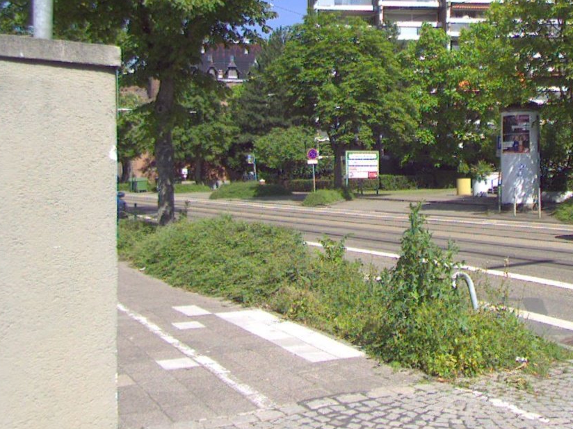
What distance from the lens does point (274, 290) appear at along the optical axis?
841 centimetres

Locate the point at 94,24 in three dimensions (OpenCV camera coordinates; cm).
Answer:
(-449, -433, 1658)

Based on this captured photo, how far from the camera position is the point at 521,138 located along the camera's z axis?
26427 mm

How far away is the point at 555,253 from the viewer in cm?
1238

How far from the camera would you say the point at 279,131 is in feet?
192

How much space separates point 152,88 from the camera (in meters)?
14.8

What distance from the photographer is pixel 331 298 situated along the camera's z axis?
25.8ft

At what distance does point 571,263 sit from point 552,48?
48.0 feet

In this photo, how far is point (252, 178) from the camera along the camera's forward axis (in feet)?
174

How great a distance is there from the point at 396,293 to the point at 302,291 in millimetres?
1930

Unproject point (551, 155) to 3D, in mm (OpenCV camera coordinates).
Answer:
(12515, -2667, 31204)

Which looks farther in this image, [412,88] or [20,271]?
[412,88]

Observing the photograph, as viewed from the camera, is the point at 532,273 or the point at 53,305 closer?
the point at 53,305

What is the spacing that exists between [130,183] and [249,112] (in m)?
16.9

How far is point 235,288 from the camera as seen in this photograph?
341 inches

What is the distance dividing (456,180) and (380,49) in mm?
9402

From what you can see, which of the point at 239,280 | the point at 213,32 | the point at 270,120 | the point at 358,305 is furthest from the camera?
the point at 270,120

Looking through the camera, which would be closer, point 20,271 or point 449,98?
point 20,271

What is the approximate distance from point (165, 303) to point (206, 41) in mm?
8718

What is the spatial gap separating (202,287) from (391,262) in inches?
154

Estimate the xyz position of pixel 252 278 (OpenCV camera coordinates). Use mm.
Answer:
(-416, 773, 8809)

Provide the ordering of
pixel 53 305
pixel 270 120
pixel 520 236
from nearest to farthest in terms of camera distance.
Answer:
1. pixel 53 305
2. pixel 520 236
3. pixel 270 120

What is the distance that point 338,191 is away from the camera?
40.1m
